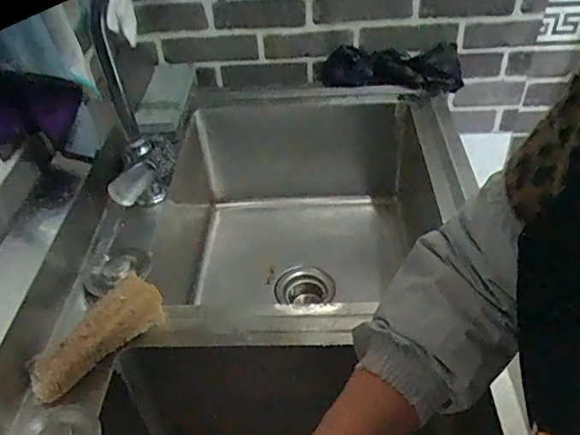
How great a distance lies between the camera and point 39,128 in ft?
2.351

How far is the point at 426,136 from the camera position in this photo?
86.2 cm

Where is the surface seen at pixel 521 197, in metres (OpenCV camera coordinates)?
(0.146, -0.013, 0.339)

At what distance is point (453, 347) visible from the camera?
38.5 cm

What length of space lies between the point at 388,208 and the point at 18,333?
71.3cm

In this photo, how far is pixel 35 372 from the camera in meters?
0.575

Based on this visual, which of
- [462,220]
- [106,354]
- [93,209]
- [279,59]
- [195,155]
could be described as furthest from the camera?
[279,59]

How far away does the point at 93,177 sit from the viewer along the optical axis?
754 millimetres

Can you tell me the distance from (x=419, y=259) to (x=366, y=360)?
8.9 cm

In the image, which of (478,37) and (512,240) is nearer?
(512,240)

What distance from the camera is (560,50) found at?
1.033 metres

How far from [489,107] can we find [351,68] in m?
0.325

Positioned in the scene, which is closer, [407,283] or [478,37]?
[407,283]

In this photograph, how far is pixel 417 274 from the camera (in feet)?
1.378

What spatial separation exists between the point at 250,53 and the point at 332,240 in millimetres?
571

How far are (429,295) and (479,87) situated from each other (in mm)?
845

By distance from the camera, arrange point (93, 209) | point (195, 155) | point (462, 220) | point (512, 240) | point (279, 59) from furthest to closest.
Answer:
point (279, 59) > point (195, 155) > point (93, 209) > point (462, 220) > point (512, 240)

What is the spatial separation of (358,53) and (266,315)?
0.611 m

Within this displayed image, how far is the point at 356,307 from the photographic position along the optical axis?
638 mm

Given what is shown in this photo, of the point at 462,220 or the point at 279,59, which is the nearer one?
the point at 462,220

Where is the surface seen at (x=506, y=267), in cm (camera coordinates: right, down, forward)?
(15.2, 3.5, 37.8)

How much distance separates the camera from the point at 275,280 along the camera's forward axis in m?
1.004

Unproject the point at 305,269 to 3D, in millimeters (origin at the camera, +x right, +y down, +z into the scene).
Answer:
(31, 101, 1047)
